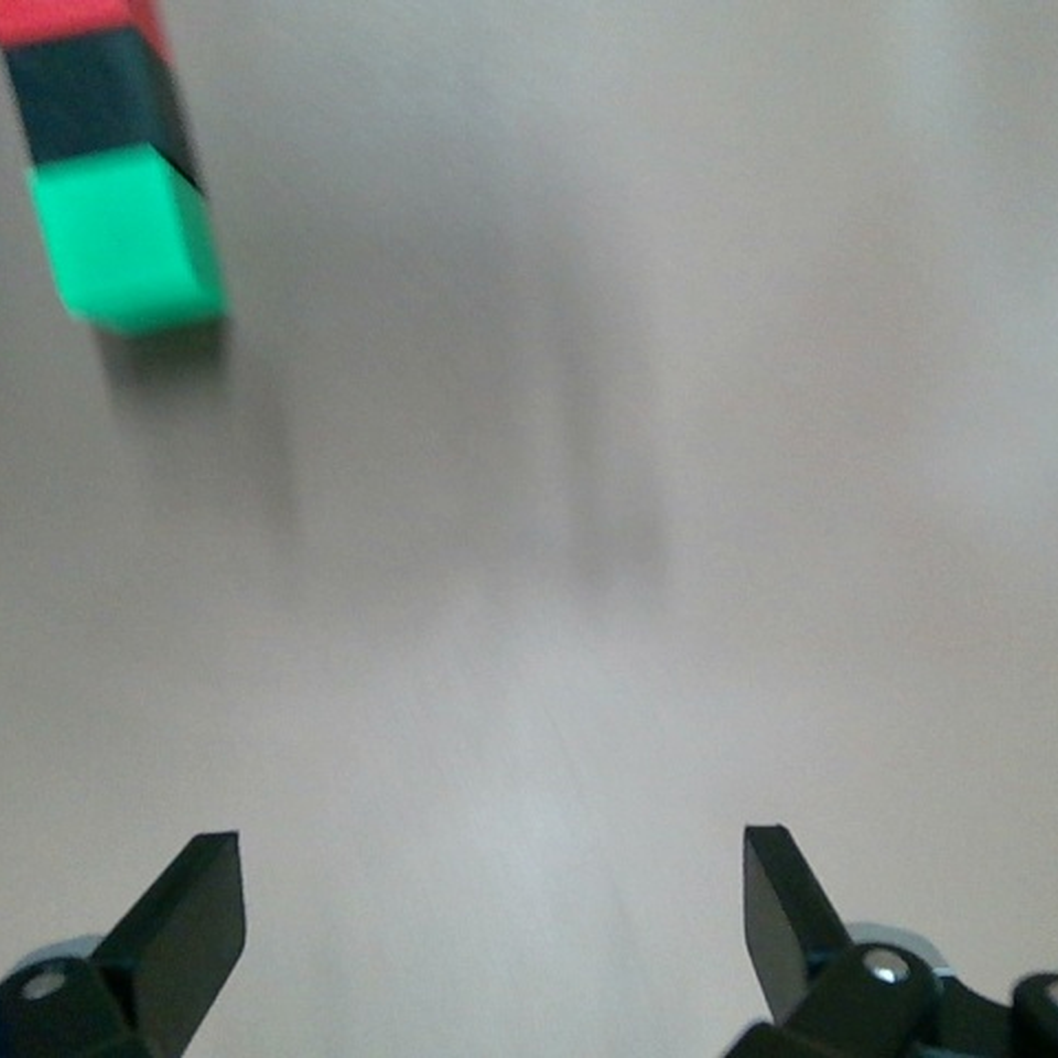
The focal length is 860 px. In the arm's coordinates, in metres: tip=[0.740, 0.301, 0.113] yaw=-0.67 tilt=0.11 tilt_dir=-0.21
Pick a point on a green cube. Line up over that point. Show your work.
Green cube: at (122, 243)
Going straight down, the gripper lands at: (479, 694)
Error right in the image ~ -0.091 m
Error up in the image ~ 0.132 m
Image right, in the arm's axes = (cos(yaw), sin(yaw)) = (cos(-0.67), sin(-0.67)) = (0.784, -0.621)
Image up, in the arm's axes = (-sin(yaw), cos(yaw)) = (0.621, 0.784)
Move = error right * image right + error up * image up = -0.091 * (0.784, -0.621) + 0.132 * (0.621, 0.784) = (0.011, 0.160) m
Target = tip + move = (0.740, 0.301) + (0.011, 0.160) = (0.751, 0.461) m
Distance to move = sqrt(0.011**2 + 0.160**2) = 0.160 m
Lined up before moving (within 0.02 m)? 0.160 >= 0.02, so no
